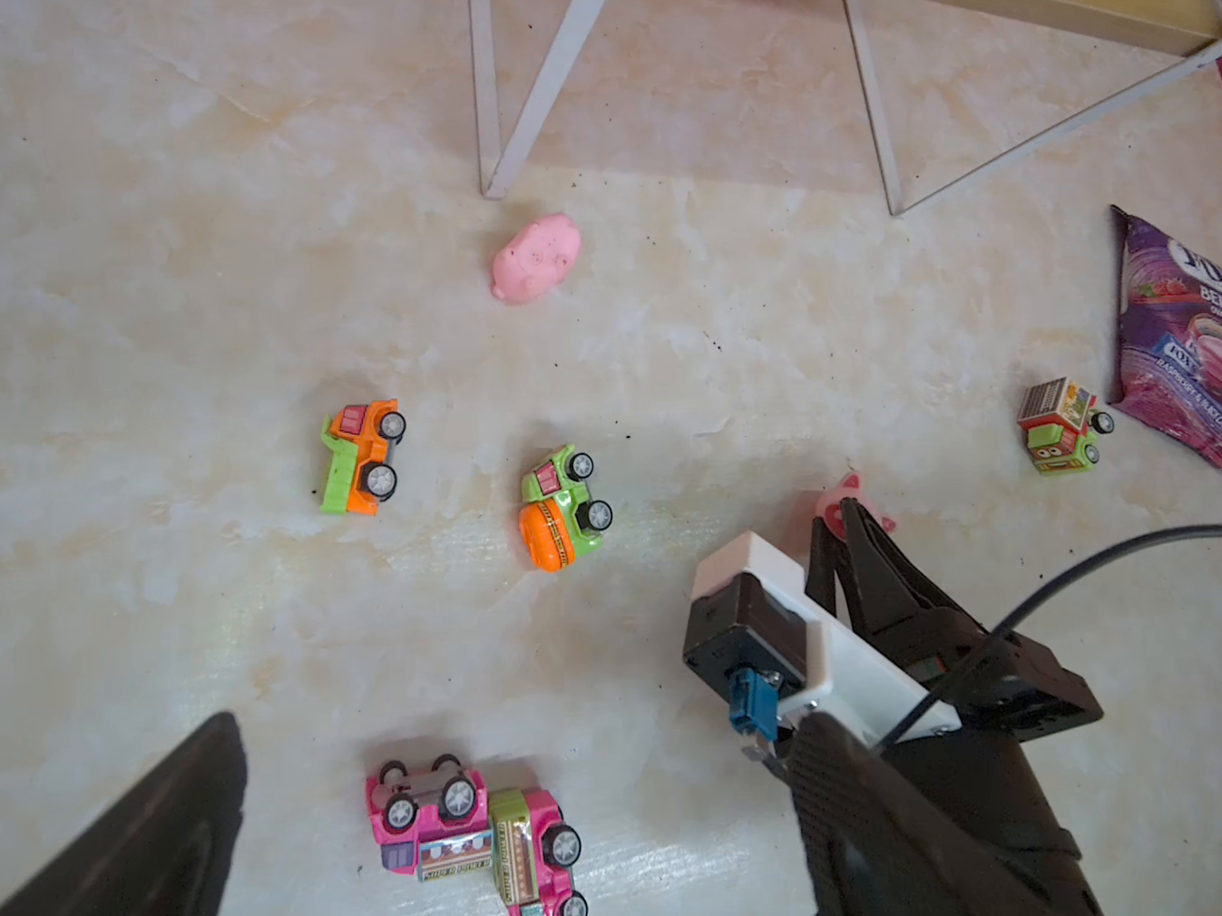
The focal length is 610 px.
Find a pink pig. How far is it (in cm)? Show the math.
Pixel: (538, 258)
Endpoints: (498, 297), (574, 224)
Apparent span = √((574 - 498)² + (297 - 224)²) = 105 px
Physical span ≈ 5.1 cm
Distance from the camera = focal length · physical span / apparent span = 610 · 5.1 / 105 = 29.6 cm
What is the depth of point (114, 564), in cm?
24.4
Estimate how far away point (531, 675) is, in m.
0.28
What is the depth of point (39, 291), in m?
0.26
